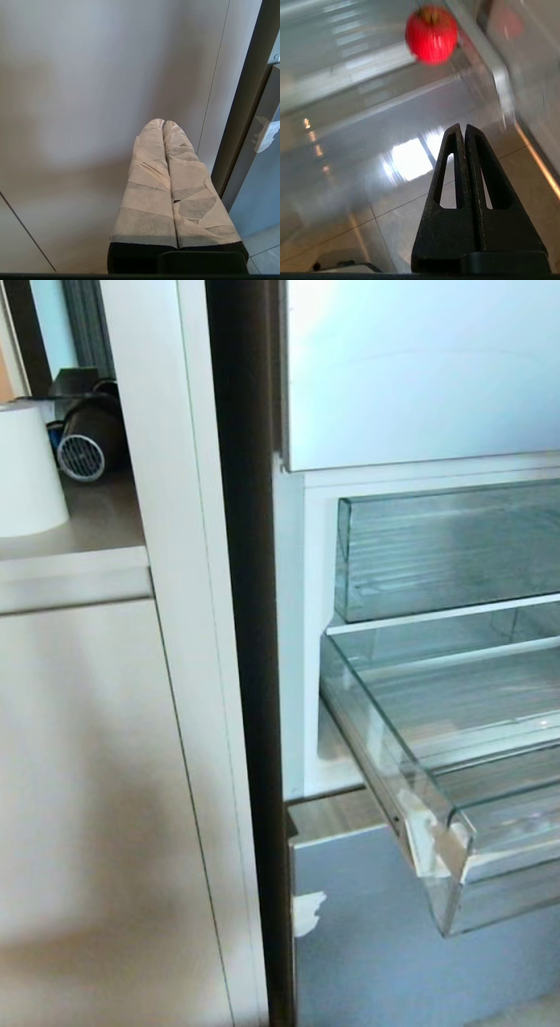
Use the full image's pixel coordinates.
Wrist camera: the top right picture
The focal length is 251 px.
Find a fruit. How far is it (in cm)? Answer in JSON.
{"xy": [431, 34], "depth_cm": 34.6}
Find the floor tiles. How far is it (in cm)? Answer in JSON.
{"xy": [402, 225], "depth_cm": 110.7}
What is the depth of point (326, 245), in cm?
106.6
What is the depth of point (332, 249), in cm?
106.3
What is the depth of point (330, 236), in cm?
107.9
